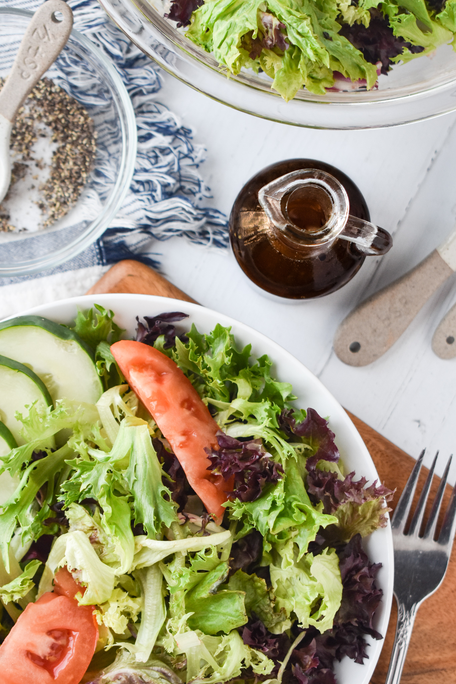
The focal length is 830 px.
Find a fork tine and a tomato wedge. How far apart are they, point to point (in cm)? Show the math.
Fork tine: pixel (407, 498), depth ≈ 42.4 cm
Tomato wedge: pixel (176, 416), depth ≈ 38.1 cm
Difference across the image ≈ 12.3 cm
Depth difference = 42.4 - 38.1 = 4.3 cm
Straight-line distance = √(difference across the image² + depth difference²) = √(12.3² + 4.3²) = 13.0 cm
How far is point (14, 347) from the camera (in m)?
0.390
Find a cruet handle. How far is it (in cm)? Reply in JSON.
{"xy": [366, 236], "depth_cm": 37.2}
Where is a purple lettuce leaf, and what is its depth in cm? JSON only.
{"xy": [357, 587], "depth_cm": 38.4}
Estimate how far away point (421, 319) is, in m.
0.451
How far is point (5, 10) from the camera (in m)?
0.459
